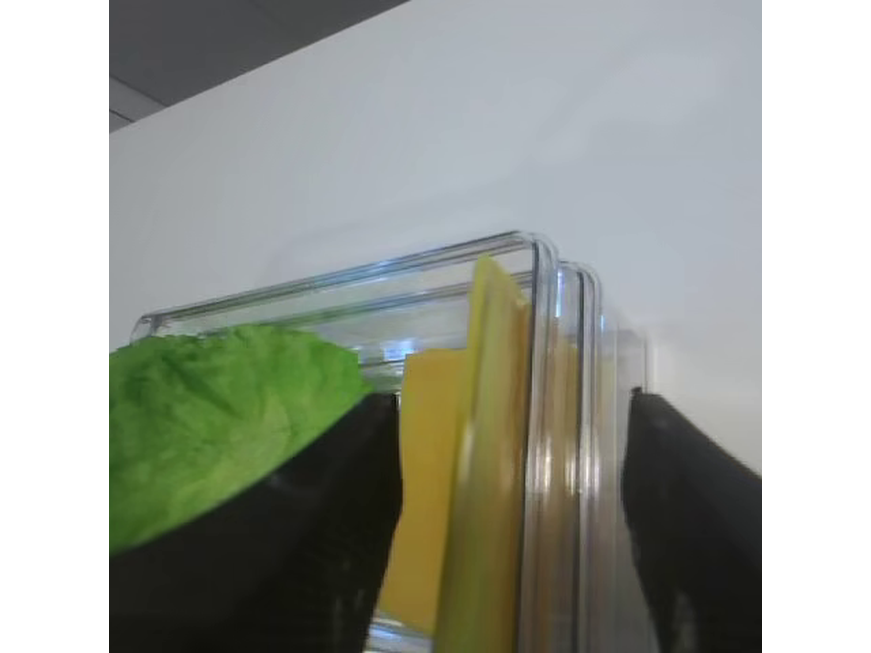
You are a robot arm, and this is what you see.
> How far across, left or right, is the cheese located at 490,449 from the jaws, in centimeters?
left: 0.4
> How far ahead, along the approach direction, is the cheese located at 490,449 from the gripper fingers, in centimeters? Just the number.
1.3
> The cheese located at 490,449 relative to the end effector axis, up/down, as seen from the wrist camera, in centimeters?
down: 1.0
